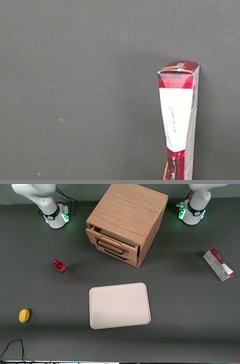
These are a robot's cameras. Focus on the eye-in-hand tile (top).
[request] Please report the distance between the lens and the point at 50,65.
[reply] About 52.9 centimetres
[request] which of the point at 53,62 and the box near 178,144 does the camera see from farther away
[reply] The point at 53,62
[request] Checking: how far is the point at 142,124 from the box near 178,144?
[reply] About 13.3 centimetres
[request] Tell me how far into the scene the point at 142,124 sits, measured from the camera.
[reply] About 49.4 centimetres
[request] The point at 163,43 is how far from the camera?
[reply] About 46.3 centimetres
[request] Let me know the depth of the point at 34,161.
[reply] About 57.3 centimetres
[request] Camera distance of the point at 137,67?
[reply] About 48.1 centimetres
